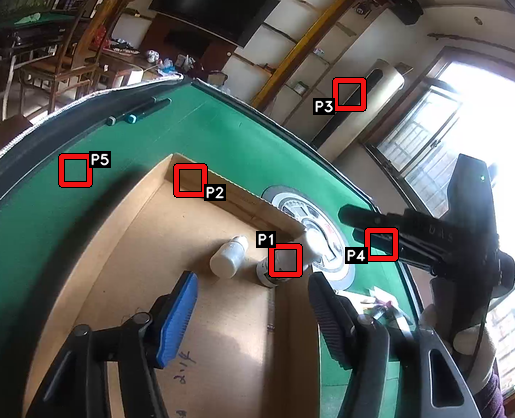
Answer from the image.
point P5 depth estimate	179 millimetres
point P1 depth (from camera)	207 millimetres
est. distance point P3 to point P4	2304 millimetres
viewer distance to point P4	215 millimetres
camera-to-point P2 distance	258 millimetres
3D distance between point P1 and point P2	145 millimetres
